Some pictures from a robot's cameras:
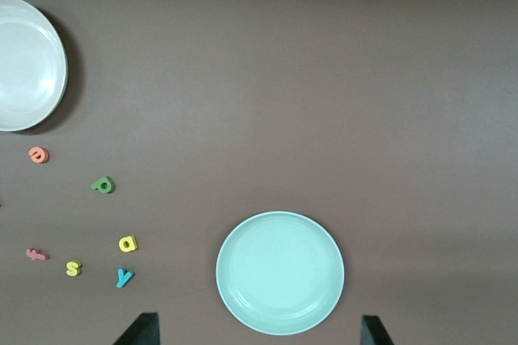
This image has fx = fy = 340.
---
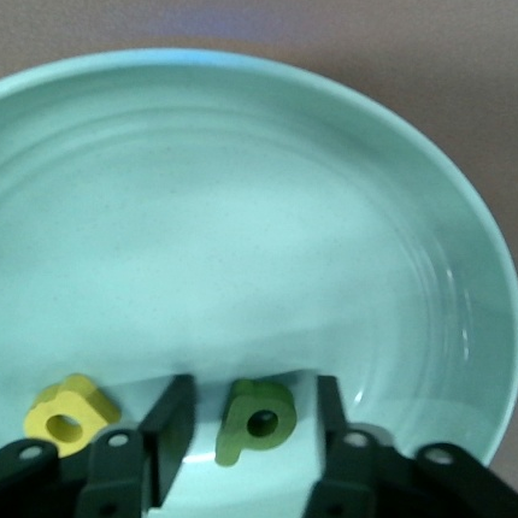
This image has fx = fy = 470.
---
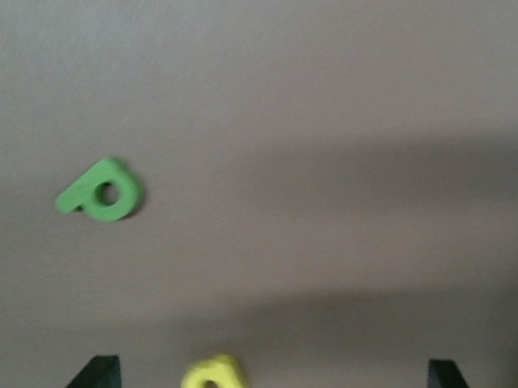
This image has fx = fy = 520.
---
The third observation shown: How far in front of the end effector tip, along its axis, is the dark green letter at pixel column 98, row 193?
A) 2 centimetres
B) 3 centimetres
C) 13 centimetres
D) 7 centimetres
D
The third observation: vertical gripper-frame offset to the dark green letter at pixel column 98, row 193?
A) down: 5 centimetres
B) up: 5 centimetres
B
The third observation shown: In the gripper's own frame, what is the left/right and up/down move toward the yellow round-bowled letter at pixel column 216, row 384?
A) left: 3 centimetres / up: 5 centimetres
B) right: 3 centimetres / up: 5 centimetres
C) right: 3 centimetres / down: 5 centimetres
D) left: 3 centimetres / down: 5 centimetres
D
